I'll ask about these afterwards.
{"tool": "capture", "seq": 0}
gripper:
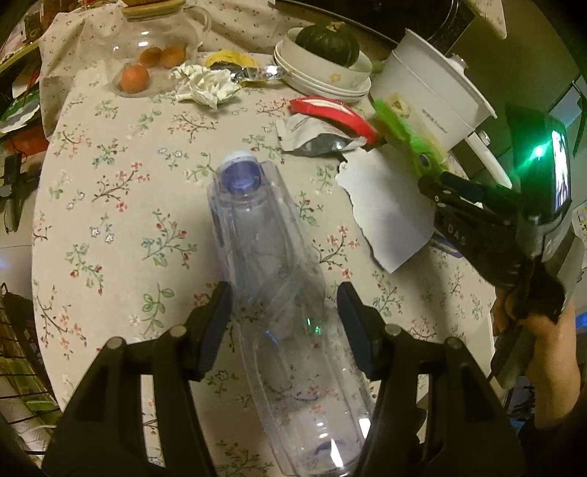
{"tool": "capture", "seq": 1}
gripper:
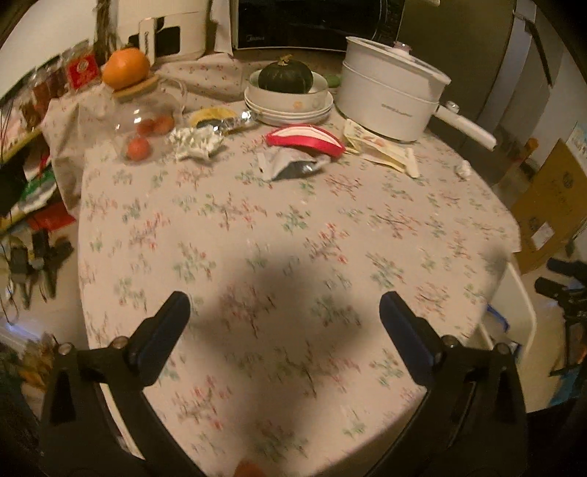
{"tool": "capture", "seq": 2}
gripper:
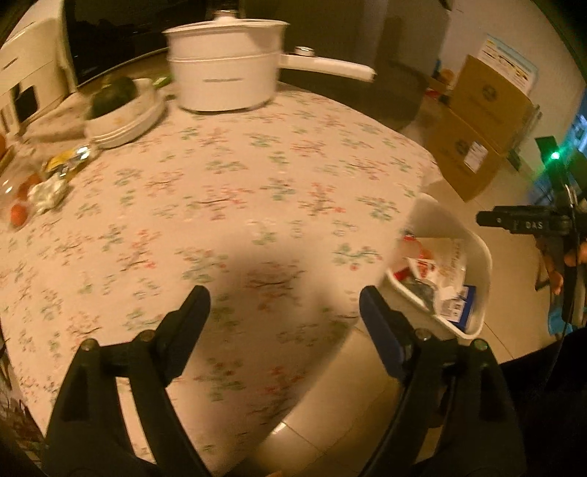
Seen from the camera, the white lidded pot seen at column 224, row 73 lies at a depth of 11.7 inches.
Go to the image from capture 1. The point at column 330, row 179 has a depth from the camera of 12.5 inches.
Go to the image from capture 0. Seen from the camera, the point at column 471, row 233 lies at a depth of 4.2 inches.
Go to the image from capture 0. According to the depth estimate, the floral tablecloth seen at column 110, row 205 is 6.1 inches from the camera.
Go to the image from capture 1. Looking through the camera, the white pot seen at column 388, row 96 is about 12.6 inches away.
